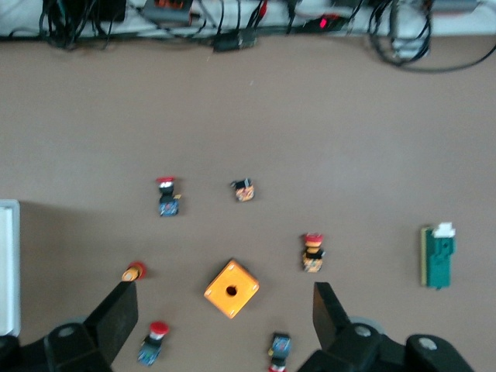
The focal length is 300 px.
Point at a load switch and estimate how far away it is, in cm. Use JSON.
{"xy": [439, 256], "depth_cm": 59.9}
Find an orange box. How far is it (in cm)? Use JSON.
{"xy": [231, 289], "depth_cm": 57.6}
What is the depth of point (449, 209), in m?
0.640
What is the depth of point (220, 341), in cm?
63.1
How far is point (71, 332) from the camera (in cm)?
10.5
